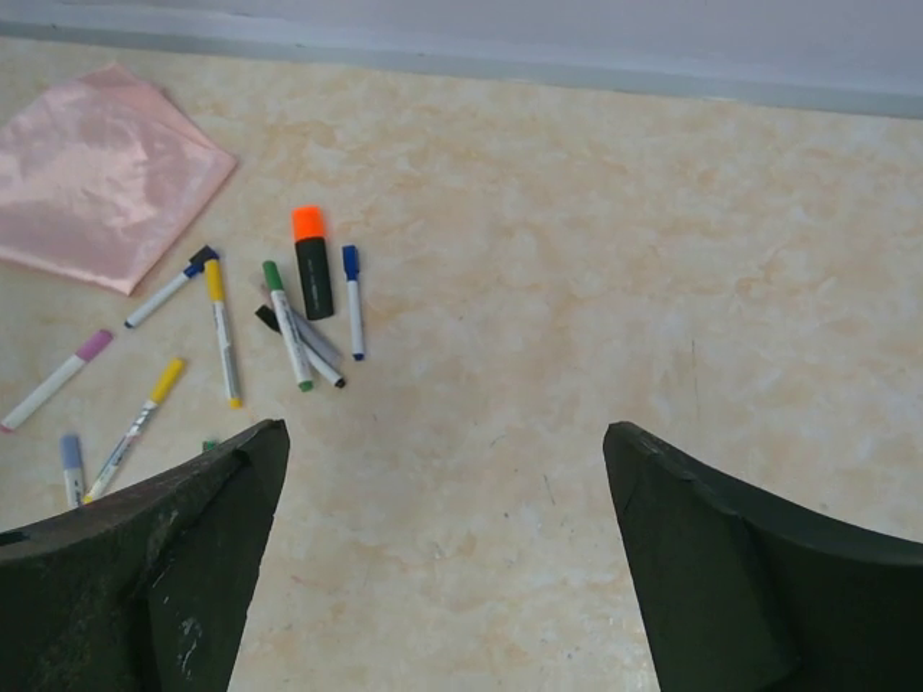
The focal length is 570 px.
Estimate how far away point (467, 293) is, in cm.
49.1
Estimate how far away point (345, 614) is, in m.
0.436
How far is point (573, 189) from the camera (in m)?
0.506
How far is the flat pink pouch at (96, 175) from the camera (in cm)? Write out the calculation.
Real size ≈ 21.6 cm
Endpoints: (18, 263), (166, 97)
Size in the image = √((166 - 18)² + (263 - 97)²) = 222 px
Depth = focal length · real size / size in the image = 570 · 21.6 / 222 = 55.5 cm
